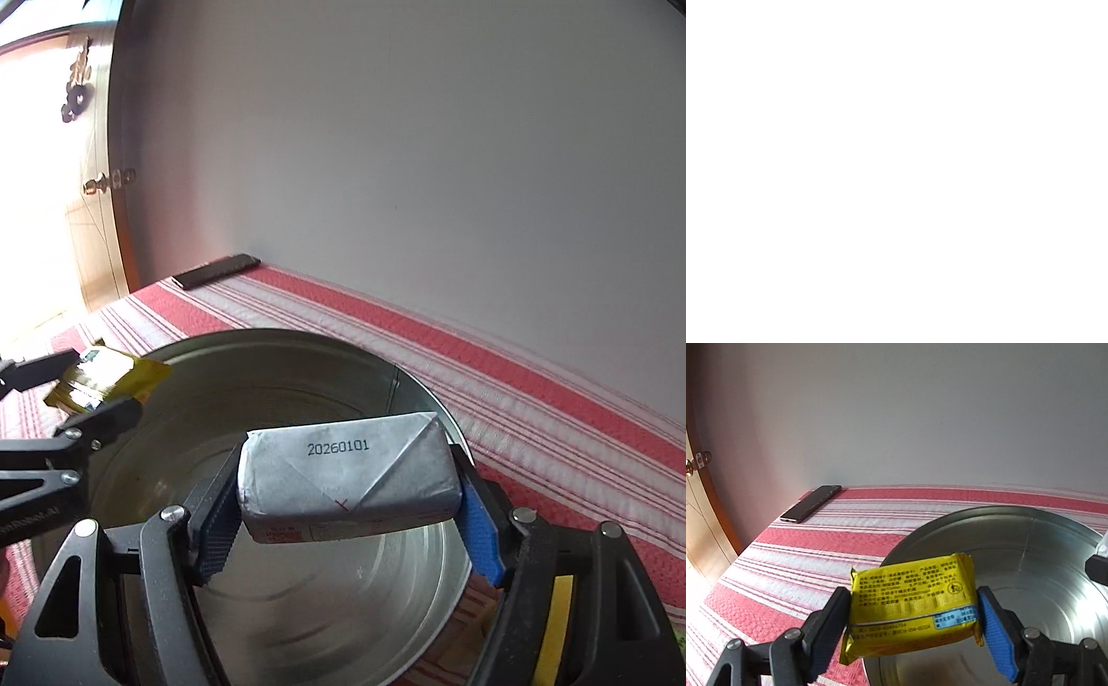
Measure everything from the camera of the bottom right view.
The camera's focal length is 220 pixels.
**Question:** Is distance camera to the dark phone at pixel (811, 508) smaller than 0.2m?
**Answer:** no

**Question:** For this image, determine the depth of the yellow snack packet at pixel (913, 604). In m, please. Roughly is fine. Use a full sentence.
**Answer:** The range from the camera to the yellow snack packet at pixel (913, 604) is 0.09m.

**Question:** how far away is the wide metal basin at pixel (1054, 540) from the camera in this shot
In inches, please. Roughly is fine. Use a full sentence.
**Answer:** The camera sees the wide metal basin at pixel (1054, 540) at a depth of 8in.

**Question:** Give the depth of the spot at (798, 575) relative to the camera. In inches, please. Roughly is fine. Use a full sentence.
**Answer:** Seen from the camera, the spot at (798, 575) lies at a depth of 10in.

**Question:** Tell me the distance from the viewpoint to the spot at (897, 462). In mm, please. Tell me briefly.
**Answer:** Measured from the camera, the spot at (897, 462) is 439mm away.

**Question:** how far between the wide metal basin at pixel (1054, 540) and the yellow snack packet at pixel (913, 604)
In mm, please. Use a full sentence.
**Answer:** The straight-line distance between the wide metal basin at pixel (1054, 540) and the yellow snack packet at pixel (913, 604) is 198mm.

